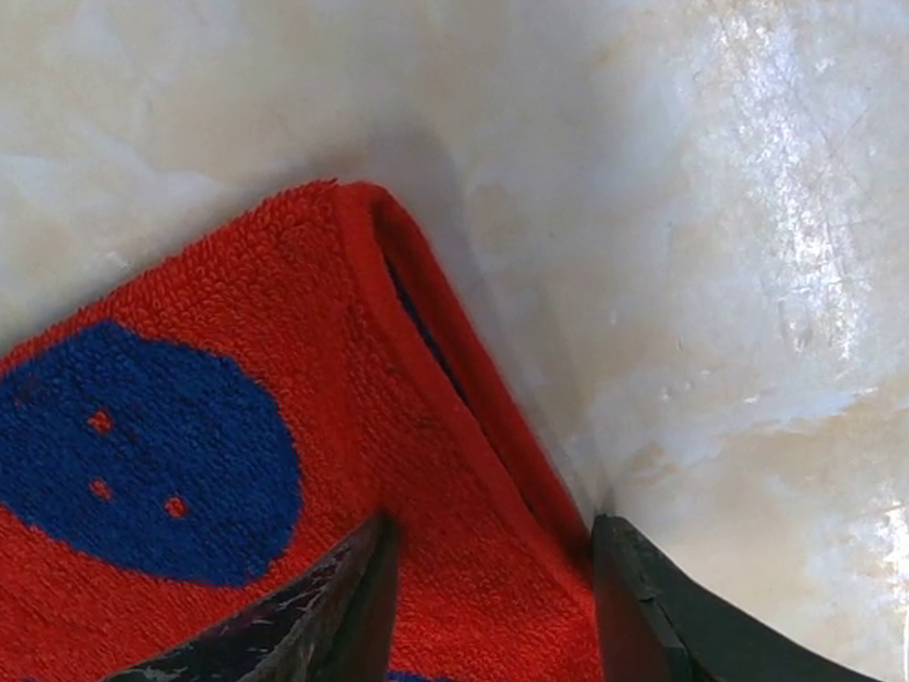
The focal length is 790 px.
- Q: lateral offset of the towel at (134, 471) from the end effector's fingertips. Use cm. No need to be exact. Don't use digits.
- Left seven centimetres.
